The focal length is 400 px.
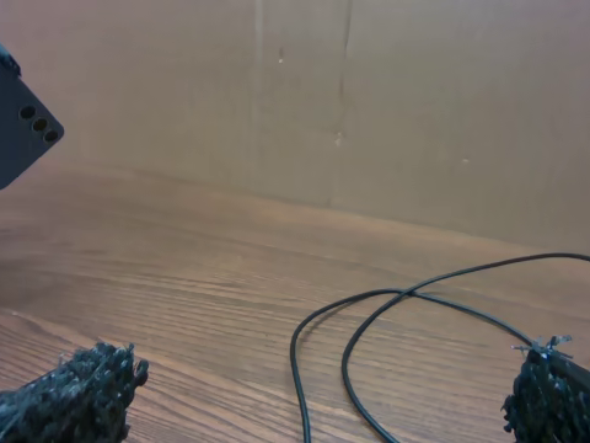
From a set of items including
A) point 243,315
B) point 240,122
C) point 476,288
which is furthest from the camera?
point 240,122

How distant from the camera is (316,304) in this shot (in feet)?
1.39

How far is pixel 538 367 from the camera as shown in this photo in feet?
0.28

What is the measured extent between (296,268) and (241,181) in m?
0.27

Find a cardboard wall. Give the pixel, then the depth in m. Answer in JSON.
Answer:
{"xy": [432, 112], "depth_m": 0.552}

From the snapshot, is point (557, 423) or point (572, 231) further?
point (572, 231)

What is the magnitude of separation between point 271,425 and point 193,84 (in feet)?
1.81

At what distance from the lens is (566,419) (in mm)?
74

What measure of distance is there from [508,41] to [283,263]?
1.325 ft

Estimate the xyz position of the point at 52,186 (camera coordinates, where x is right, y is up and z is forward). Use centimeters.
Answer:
(-39.8, 5.8, 69.0)

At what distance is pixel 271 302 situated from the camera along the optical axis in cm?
42.6

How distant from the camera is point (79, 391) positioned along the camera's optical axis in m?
0.08

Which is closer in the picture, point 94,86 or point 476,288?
point 476,288

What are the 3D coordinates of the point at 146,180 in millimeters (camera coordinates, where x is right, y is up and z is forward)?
(-262, 74, 735)

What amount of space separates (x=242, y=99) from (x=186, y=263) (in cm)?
29.8

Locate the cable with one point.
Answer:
(346, 358)

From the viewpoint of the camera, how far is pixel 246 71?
62.9cm

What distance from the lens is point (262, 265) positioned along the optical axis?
49.3 centimetres

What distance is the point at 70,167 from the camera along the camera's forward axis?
777 mm
